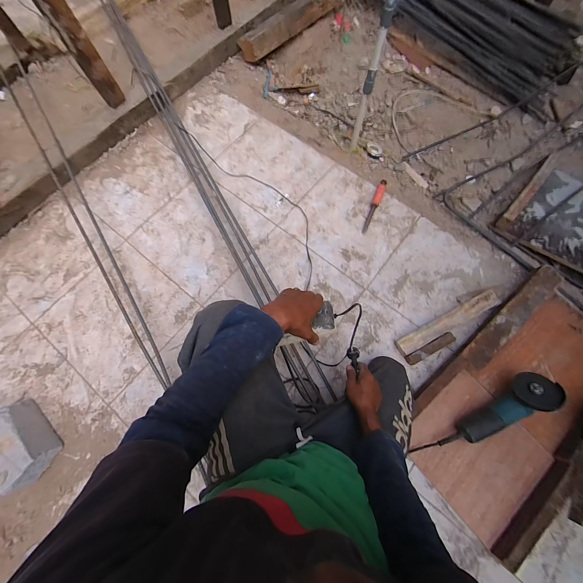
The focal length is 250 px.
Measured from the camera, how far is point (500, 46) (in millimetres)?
1224

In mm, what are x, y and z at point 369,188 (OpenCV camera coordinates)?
(314, -414, 1003)

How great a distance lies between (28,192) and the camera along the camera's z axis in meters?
0.955

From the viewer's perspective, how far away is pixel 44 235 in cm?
95.8

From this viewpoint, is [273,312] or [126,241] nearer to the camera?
[273,312]

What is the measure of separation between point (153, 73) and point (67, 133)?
45.5 centimetres

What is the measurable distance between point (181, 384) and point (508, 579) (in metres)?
0.951

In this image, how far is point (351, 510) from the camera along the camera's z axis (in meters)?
0.396

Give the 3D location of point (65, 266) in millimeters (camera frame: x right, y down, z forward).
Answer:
(-835, -90, 921)

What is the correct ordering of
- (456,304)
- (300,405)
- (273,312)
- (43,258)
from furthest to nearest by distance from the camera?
1. (43,258)
2. (456,304)
3. (300,405)
4. (273,312)

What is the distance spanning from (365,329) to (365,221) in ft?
1.334

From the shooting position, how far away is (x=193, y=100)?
3.789ft

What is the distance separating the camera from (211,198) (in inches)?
36.65

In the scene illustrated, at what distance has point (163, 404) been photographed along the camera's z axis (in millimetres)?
346

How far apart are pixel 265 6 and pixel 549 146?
1.516 metres

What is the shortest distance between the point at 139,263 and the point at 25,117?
876 millimetres

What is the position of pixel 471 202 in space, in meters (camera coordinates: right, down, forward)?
(0.740, -0.364, 1.027)

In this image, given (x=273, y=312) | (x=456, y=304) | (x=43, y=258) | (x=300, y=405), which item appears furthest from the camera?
(x=43, y=258)

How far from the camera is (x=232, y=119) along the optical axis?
3.711 feet

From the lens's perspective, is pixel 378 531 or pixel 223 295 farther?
pixel 223 295

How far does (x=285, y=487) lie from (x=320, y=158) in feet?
3.559

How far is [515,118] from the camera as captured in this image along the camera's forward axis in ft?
3.912
